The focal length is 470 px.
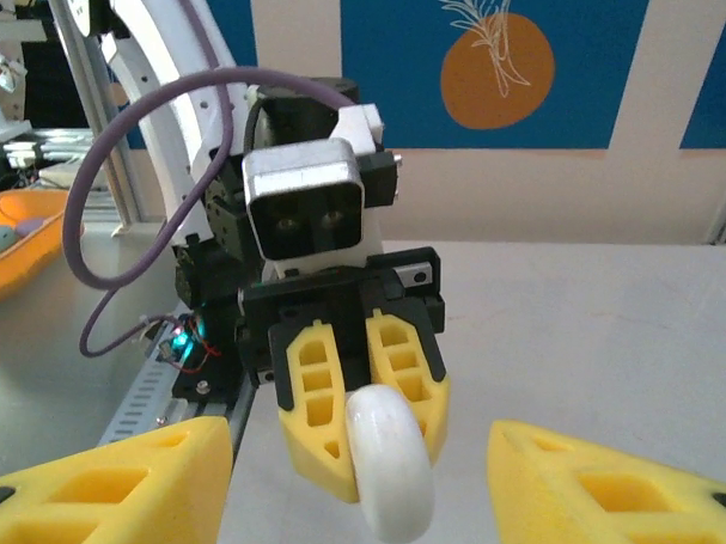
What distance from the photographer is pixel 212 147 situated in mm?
320

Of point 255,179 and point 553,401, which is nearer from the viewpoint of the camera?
point 255,179

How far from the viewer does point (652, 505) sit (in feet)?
0.219

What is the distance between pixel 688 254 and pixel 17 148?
138.7 cm

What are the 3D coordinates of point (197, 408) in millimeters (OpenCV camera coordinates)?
(-168, 139, 474)

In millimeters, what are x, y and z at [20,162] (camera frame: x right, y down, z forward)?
(-808, -260, 1082)

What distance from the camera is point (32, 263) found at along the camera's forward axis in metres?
0.649

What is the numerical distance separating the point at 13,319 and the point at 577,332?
705 millimetres

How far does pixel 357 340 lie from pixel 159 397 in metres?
0.346

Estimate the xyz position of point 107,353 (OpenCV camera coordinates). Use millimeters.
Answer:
(-299, 95, 538)

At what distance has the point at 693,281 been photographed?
25.82 inches

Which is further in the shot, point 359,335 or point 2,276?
point 2,276

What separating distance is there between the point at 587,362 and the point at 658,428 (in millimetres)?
94

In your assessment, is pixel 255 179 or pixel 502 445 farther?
pixel 255 179

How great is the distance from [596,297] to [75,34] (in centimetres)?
79.1

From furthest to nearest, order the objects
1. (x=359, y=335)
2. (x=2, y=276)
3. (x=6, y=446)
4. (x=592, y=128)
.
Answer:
(x=592, y=128)
(x=2, y=276)
(x=6, y=446)
(x=359, y=335)

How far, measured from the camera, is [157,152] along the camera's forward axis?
43.2 centimetres

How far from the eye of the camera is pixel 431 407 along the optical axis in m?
0.169

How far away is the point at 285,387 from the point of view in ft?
0.575

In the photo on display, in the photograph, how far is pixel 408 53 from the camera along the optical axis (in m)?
0.666

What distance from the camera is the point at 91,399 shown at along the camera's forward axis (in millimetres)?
481

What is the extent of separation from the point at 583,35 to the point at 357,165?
0.637 meters

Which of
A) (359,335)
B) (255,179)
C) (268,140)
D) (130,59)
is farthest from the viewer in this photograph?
(130,59)
